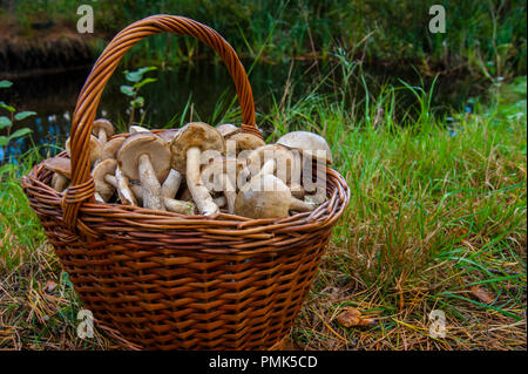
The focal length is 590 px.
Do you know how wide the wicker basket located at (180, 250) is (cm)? Measured across, the wicker basket located at (180, 250) comes to 34.2 cm.
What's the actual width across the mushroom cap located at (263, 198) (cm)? In reality, the mushroom cap located at (263, 198) is 6.5 cm wide.
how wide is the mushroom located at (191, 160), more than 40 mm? yes
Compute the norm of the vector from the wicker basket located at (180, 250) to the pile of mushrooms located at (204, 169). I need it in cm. The estimated distance from the pile of mushrooms located at (204, 169) to the wicker basket located at (180, 250) is 16.2 cm.
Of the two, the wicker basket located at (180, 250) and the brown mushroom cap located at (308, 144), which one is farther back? Seen from the camera, of the wicker basket located at (180, 250) and the brown mushroom cap located at (308, 144) the further one is the brown mushroom cap.
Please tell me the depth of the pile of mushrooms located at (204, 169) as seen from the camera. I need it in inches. The pile of mushrooms located at (204, 169) appears at a camera distance of 30.4 in.
